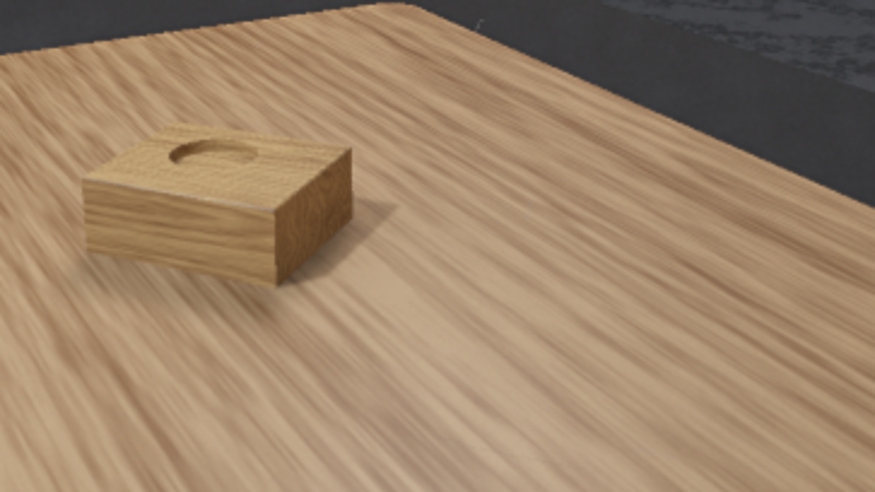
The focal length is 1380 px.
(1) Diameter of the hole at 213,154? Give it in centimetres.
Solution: 3
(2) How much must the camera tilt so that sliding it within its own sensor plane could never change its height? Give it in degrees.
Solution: 66
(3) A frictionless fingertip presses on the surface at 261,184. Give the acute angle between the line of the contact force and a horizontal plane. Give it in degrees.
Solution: 90
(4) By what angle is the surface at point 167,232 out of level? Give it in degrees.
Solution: 90
